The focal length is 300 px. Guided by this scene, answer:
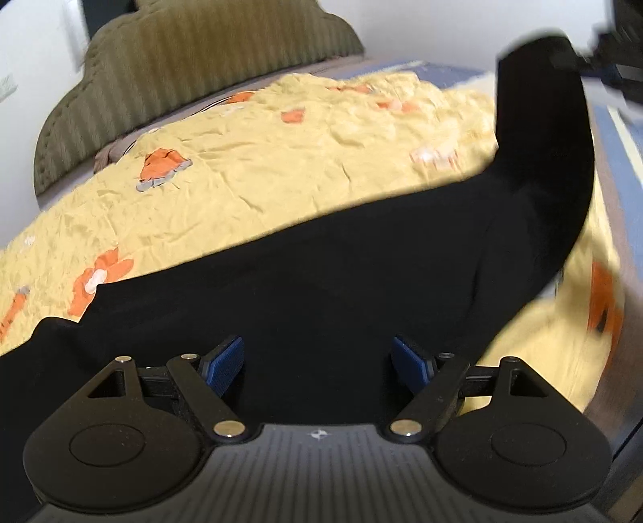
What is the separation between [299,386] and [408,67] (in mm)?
1418

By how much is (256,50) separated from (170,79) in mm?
501

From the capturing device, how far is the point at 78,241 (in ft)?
1.089

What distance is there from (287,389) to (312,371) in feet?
0.056

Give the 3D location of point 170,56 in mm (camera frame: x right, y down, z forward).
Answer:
(-655, -941, 975)

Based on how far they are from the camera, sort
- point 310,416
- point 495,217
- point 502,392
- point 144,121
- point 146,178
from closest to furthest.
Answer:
point 502,392 → point 310,416 → point 495,217 → point 146,178 → point 144,121

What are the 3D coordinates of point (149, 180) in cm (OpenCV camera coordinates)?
(-26.9, -14.0, 41.6)

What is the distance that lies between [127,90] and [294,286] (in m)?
1.309

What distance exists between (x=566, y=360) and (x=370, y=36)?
232.2 cm

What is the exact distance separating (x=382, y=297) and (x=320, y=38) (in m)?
1.924

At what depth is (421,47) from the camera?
60.05 inches

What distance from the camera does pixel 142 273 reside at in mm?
258

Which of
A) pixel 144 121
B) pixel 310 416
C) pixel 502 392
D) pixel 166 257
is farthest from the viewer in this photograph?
pixel 144 121

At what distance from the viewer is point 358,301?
0.191 m

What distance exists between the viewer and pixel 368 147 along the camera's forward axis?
1.201 ft

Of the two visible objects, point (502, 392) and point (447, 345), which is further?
point (447, 345)

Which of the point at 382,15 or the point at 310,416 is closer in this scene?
the point at 310,416

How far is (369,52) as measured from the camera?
5.794 ft

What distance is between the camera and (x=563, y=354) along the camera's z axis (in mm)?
138

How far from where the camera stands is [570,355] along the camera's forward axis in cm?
13.6

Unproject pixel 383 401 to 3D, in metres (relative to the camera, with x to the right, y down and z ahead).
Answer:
(0.032, 0.065, 0.135)

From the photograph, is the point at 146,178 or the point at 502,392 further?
the point at 146,178

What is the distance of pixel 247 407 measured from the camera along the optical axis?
0.145 metres
